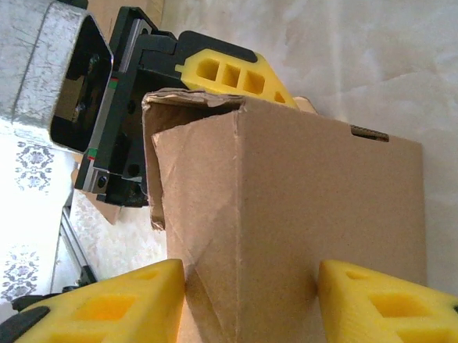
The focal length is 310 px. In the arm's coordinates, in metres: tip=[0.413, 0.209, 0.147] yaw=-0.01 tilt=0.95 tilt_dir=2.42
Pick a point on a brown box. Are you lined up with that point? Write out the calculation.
Brown box: at (271, 190)
Going straight down, the gripper lands at: (252, 274)
Error right in the picture ≈ 0.012 m
Error up in the picture ≈ 0.026 m
Picture right, in the arm's axes = (cos(yaw), sin(yaw)) = (cos(-0.01), sin(-0.01)) = (1.000, -0.010)
Picture up, in the arm's axes = (-sin(yaw), cos(yaw)) = (0.010, 1.000)
Move = error right × picture right + error up × picture up = 0.012 × (1.000, -0.010) + 0.026 × (0.010, 1.000) = (0.012, 0.026) m
Target = tip + move = (0.413, 0.209) + (0.012, 0.026) = (0.425, 0.235) m
Distance to move = √(0.012² + 0.026²) = 0.029 m
Lined up (within 0.02 m)? 0.029 ≥ 0.02, so no
